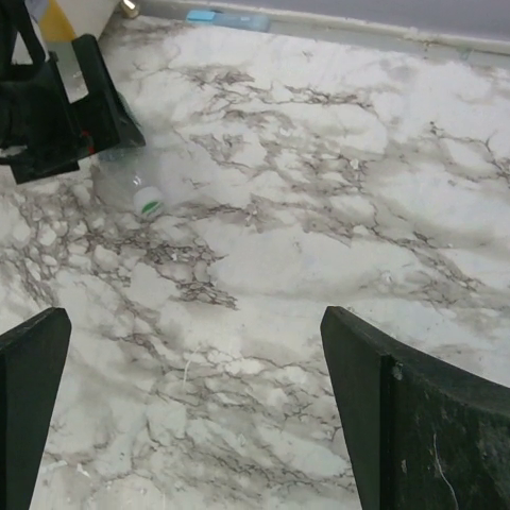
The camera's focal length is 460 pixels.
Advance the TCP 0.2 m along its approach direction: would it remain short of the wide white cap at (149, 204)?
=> Yes.
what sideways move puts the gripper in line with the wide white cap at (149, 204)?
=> 0.061 m to the left.
